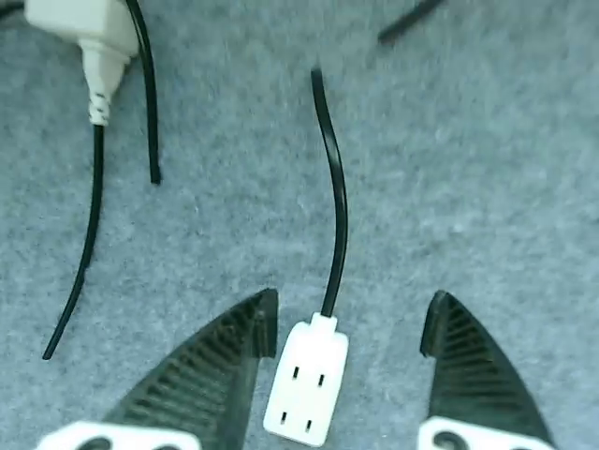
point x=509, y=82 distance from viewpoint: 19 centimetres
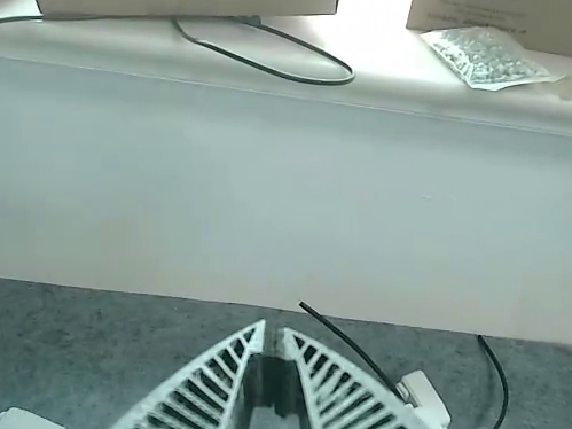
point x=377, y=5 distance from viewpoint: 39 centimetres
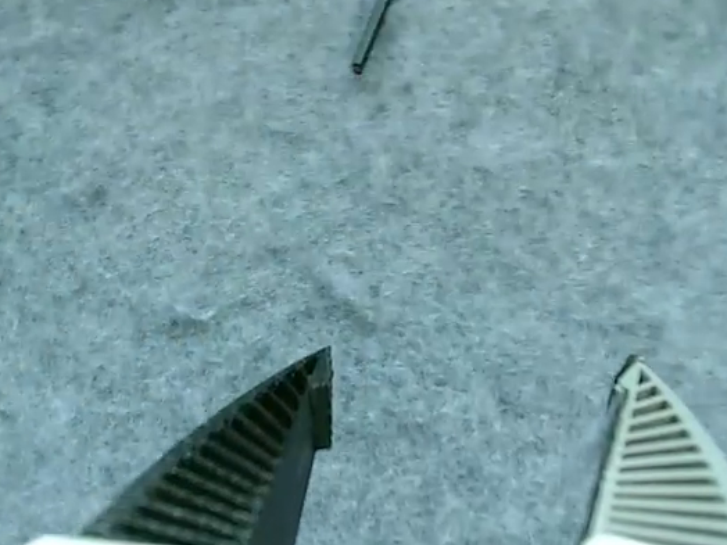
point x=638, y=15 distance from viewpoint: 16 centimetres
